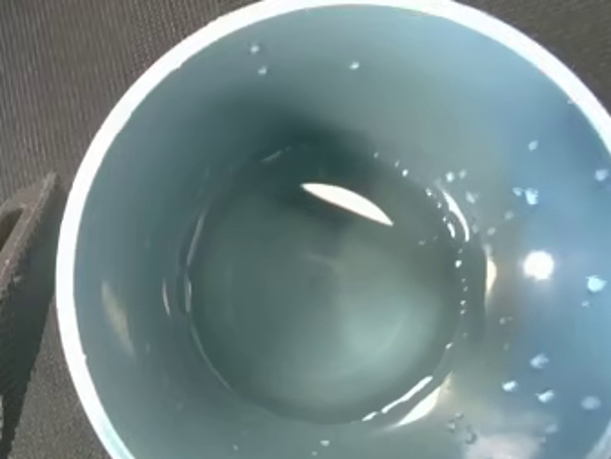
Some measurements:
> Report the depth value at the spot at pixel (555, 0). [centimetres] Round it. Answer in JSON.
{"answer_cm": 18}
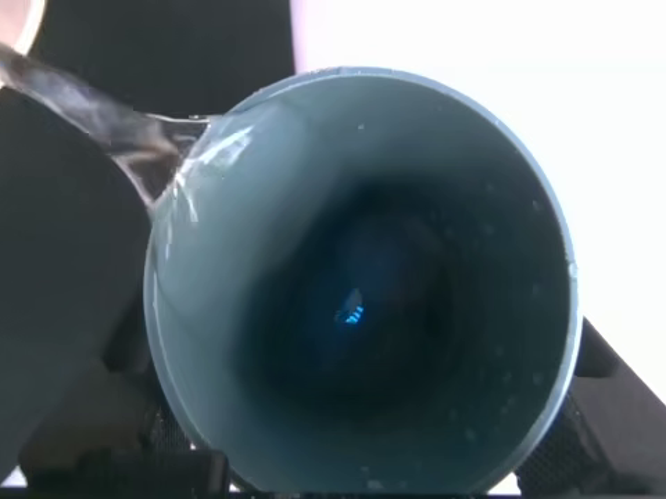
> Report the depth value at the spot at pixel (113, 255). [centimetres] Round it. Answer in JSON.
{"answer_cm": 32}
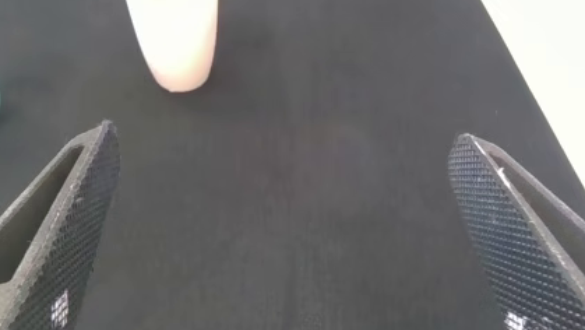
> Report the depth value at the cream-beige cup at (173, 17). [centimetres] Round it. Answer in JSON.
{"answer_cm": 37}
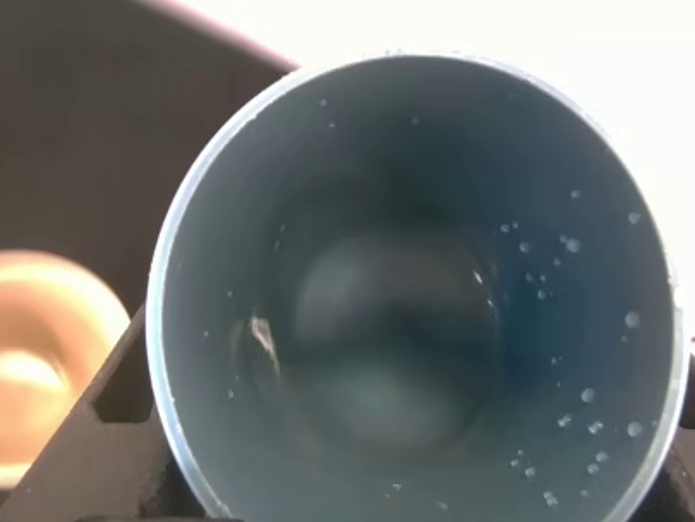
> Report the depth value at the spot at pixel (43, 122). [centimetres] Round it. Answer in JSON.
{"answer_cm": 33}
